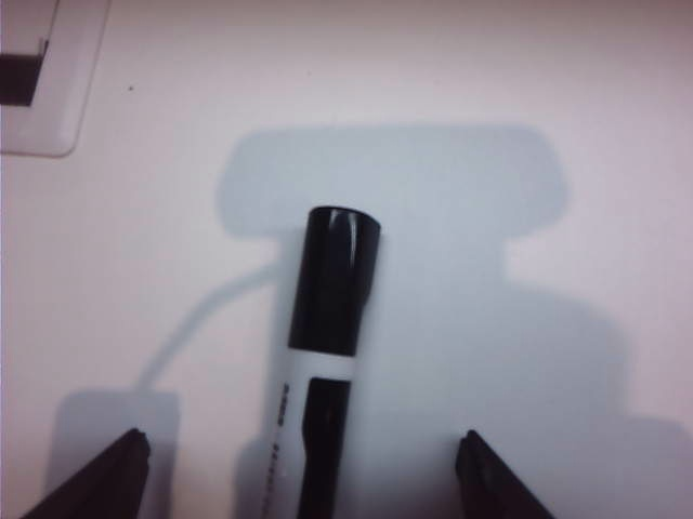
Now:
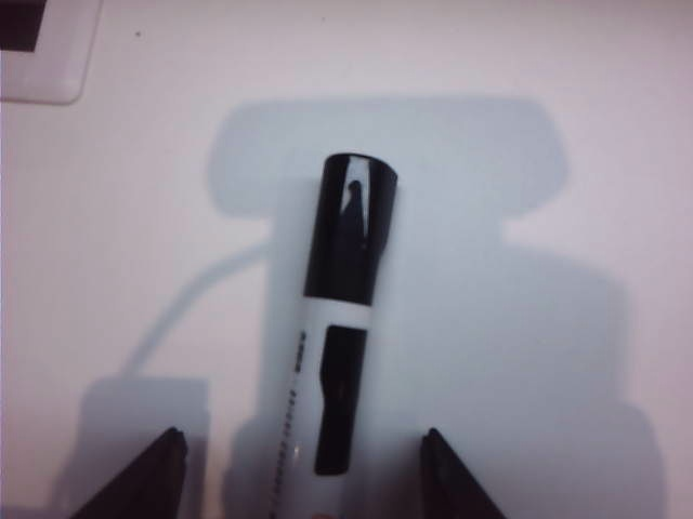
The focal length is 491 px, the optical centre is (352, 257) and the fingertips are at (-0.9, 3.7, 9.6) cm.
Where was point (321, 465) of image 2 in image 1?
[303, 516]
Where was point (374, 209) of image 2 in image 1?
[356, 262]
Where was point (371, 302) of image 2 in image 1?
[355, 352]
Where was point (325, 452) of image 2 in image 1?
[307, 504]
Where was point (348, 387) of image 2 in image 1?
[330, 440]
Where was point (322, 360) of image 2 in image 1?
[304, 413]
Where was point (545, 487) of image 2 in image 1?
out of view
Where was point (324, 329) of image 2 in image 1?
[307, 381]
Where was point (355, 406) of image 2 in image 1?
[339, 456]
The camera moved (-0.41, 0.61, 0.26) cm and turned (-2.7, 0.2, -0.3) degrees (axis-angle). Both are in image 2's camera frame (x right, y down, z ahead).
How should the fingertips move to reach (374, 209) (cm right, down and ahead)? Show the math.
Same point in image 1: (356, 262)
Lens distortion: small
Corrected for the turn = (356, 262) rotated by (2.7, -0.2, 0.3) degrees = (354, 239)
Shift in y = 239 - 209 = 30 px
Pixels from centre = 239 - 257 = -18 px
Depth = (focal length × move down - pixels from centre × move ahead) / shift = (491 × 0.61 - (-18) × 0.26) / 30 = (299.51 - (-4.68)) / 30 = 304.19 / 30 = 10.1 cm
Right of the camera = (x - centre x) × depth / focal length = (374 - 352) × 10.1 / 491 = 0.5 cm
Down from the camera = (y - centre y) × depth / focal length = (209 - 257) × 10.1 / 491 = -1.0 cm
From the fingertips = (right, down, depth) - fingertips = (0.5, -1.0, 10.1) - (-0.9, 3.7, 9.6) = (1.4, -4.7, 0.5) cm
Between the fingers? no
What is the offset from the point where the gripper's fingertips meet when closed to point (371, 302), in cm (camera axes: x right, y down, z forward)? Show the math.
Same point in image 1: (355, 352)
Lens distortion: small
Corrected for the turn = (355, 352) rotated by (2.7, -0.2, 0.3) degrees = (353, 328)
Shift in y = 328 - 302 = 26 px
Pixels from centre = 328 - 257 = 71 px
Depth = (focal length × move down - pixels from centre × move ahead) / shift = (491 × 0.61 - 71 × 0.26) / 26 = (299.51 - 18.46) / 26 = 281.05 / 26 = 10.8 cm
Right of the camera = (x - centre x) × depth / focal length = (371 - 352) × 10.8 / 491 = 0.4 cm
Down from the camera = (y - centre y) × depth / focal length = (302 - 257) × 10.8 / 491 = 1.0 cm
From the fingertips = (right, down, depth) - fingertips = (0.4, 1.0, 10.8) - (-0.9, 3.7, 9.6) = (1.3, -2.7, 1.2) cm
Between the fingers? no
